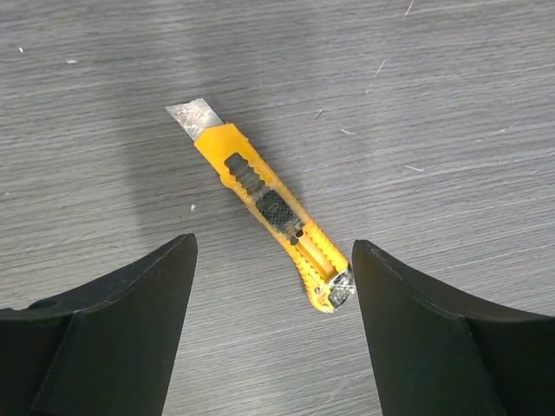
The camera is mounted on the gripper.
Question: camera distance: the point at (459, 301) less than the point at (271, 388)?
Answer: Yes.

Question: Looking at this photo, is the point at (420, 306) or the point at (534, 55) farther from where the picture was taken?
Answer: It would be the point at (534, 55).

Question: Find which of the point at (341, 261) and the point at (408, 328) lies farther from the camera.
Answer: The point at (341, 261) is more distant.

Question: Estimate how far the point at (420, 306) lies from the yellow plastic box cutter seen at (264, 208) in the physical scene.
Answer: Around 113 mm.

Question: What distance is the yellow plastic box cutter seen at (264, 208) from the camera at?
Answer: 182 mm from the camera.

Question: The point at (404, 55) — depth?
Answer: 187 mm from the camera.

